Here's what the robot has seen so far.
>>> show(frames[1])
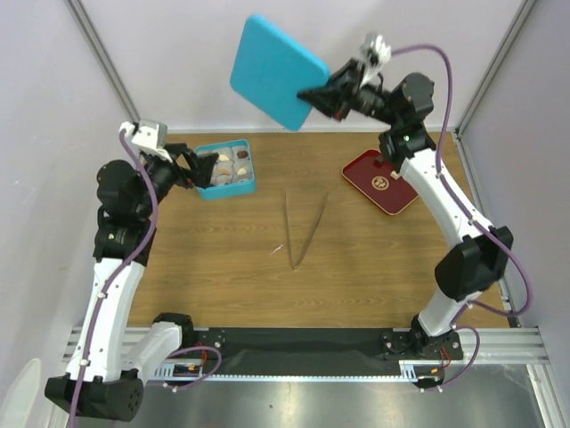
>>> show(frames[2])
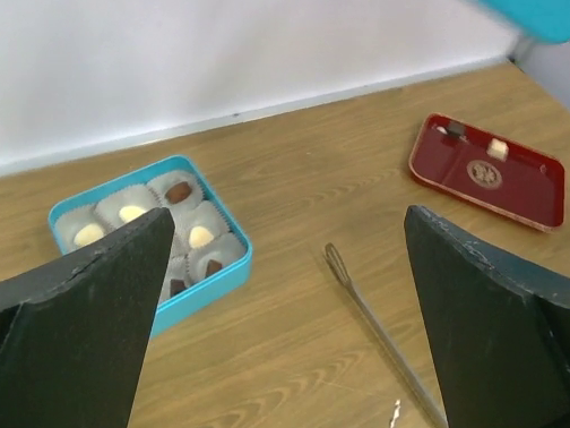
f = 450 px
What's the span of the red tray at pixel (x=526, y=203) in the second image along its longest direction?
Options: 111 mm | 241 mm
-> 241 mm
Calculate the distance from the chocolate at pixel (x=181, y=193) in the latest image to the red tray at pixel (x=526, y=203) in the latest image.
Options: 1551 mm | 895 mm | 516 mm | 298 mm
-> 516 mm
